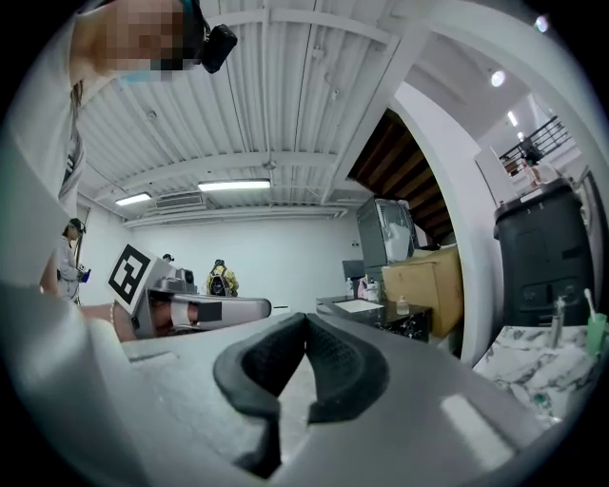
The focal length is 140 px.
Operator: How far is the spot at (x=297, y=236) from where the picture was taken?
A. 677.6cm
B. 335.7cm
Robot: B
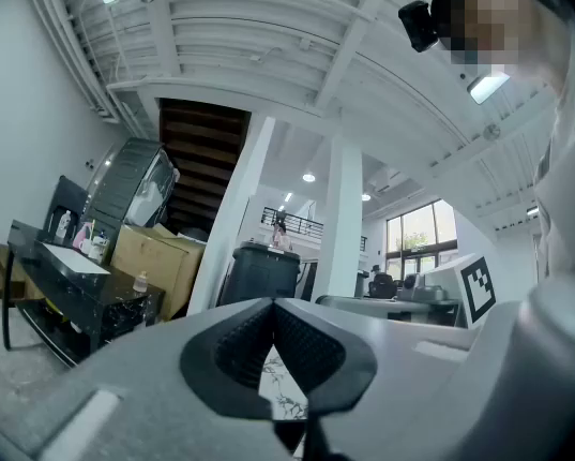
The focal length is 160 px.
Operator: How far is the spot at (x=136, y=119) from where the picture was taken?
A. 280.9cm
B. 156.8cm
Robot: B
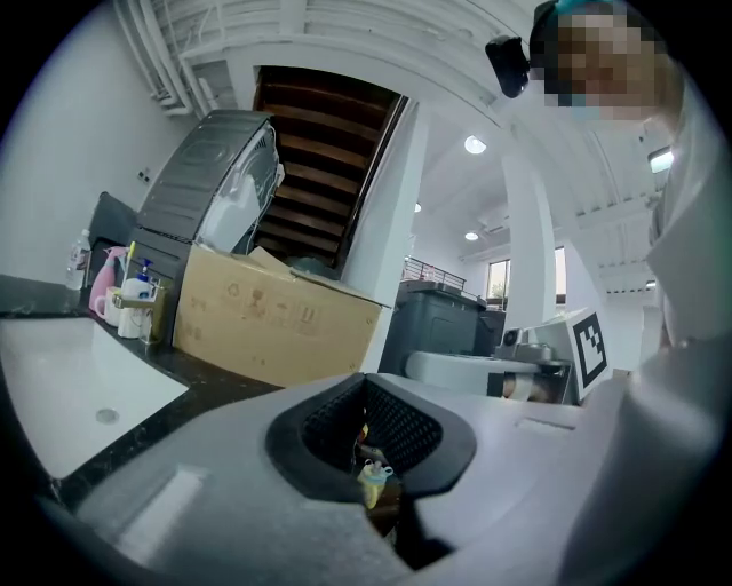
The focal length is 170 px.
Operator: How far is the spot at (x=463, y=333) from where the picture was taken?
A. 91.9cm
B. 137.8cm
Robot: A
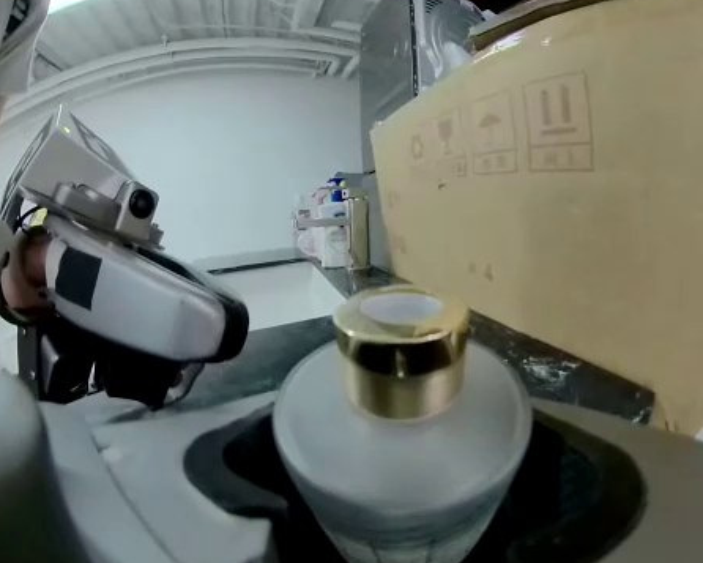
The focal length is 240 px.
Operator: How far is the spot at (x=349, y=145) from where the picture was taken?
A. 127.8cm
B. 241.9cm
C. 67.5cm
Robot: B
